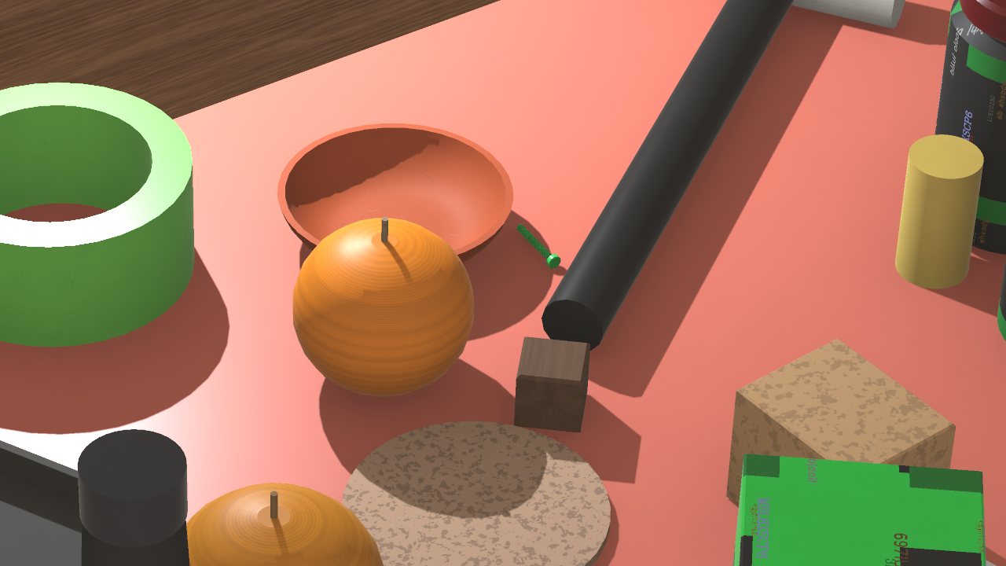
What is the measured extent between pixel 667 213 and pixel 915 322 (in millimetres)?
107

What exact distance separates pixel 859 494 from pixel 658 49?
0.56m

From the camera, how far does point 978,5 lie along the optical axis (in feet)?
4.79

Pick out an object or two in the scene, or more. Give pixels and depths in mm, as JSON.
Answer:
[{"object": "cube", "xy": [552, 384], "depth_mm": 1410}, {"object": "bowl", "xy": [397, 185], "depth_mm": 1533}]

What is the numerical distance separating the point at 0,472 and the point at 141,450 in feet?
1.14

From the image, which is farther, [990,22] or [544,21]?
[544,21]

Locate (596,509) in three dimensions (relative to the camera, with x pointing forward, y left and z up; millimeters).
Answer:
(1384, -34, -82)

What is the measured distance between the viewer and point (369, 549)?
1285mm

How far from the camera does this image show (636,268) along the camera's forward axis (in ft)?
4.85

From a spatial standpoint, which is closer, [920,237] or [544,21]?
[920,237]

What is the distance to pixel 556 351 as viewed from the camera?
55.96 inches

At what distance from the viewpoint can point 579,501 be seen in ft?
4.55

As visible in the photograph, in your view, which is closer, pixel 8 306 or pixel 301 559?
pixel 301 559

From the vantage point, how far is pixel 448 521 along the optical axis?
1.38 metres

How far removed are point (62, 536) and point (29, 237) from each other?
126 mm

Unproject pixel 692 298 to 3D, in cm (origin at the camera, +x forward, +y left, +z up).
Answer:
(149.0, -7.4, -0.6)

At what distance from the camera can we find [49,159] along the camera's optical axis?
59.48 inches

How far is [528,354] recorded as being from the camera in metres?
1.42
